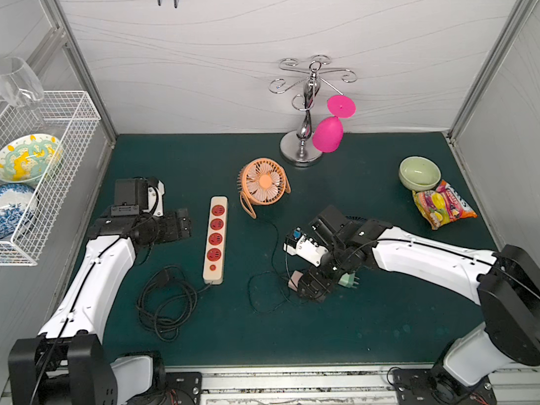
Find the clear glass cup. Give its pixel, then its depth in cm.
(11, 73), 64.8 cm
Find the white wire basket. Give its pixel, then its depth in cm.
(7, 192), 64.3 cm
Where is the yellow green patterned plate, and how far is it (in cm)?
(29, 157), 72.3 cm
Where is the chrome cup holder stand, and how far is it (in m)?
(299, 148), 1.189 m
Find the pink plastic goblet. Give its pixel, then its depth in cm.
(327, 137), 101.7 cm
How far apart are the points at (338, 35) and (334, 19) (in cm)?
4.7
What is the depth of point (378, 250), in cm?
60.1
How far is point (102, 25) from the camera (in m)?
0.953
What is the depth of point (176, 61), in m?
1.059
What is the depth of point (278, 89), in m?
0.967
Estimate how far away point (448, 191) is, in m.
1.016
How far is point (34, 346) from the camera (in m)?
0.407
